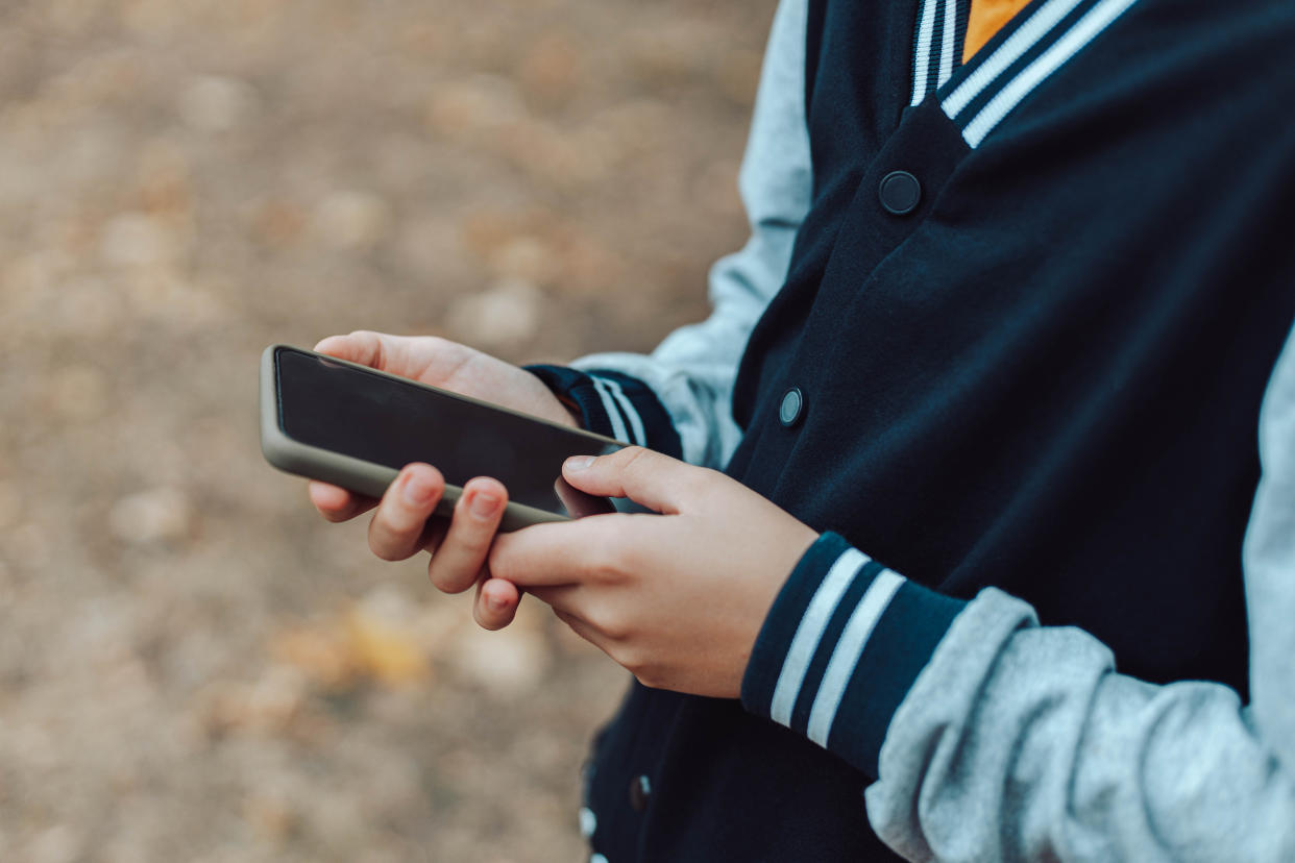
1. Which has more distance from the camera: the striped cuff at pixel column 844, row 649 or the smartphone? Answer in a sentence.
The smartphone, it's more distant.
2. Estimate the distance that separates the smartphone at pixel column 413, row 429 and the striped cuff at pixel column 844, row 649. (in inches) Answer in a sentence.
My estimate is 7.1 inches.
